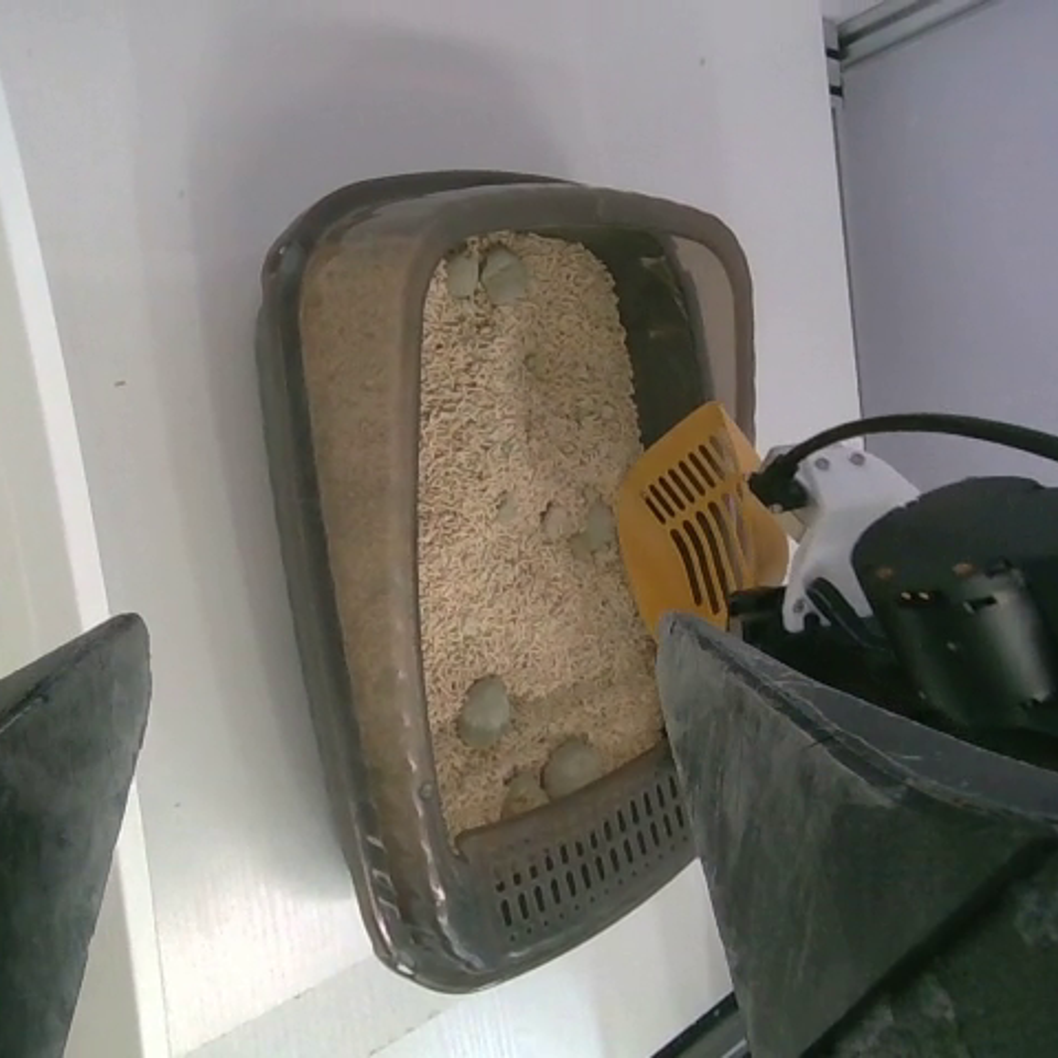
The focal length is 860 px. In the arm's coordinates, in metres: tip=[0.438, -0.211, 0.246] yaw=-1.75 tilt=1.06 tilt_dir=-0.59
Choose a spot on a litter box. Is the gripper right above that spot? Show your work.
Litter box: at (463, 913)
Spot straight below the gripper: (72, 603)
Offset right in the picture ≈ 0.134 m
Offset up in the picture ≈ -0.126 m
Picture right, in the arm's axes = (cos(yaw), sin(yaw)) = (cos(-1.75), sin(-1.75)) = (-0.178, -0.984)
Picture up, in the arm's axes = (-sin(yaw), cos(yaw)) = (0.984, -0.178)
Move = offset right × picture right + offset up × picture up = 0.134 × (-0.178, -0.984) + (-0.126) × (0.984, -0.178) = (-0.148, -0.109) m
New position = tip + move = (0.438, -0.211) + (-0.148, -0.109) = (0.290, -0.320) m
Distance to move = √((-0.148)² + (-0.109)²) = 0.184 m
Lined up (within 0.02 m)? 0.184 ≥ 0.02, so no
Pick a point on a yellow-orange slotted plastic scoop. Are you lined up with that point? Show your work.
Yellow-orange slotted plastic scoop: at (699, 541)
Spot straight below the gripper: (72, 603)
Offset right in the picture ≈ 0.273 m
Offset up in the picture ≈ 0.025 m
Picture right, in the arm's axes = (cos(yaw), sin(yaw)) = (cos(-1.75), sin(-1.75)) = (-0.178, -0.984)
Picture up, in the arm's axes = (-sin(yaw), cos(yaw)) = (0.984, -0.178)
Move = offset right × picture right + offset up × picture up = 0.273 × (-0.178, -0.984) + 0.025 × (0.984, -0.178) = (-0.024, -0.273) m
New position = tip + move = (0.438, -0.211) + (-0.024, -0.273) = (0.414, -0.484) m
Distance to move = √((-0.024)² + (-0.273)²) = 0.274 m
Lined up (within 0.02 m)? 0.274 ≥ 0.02, so no
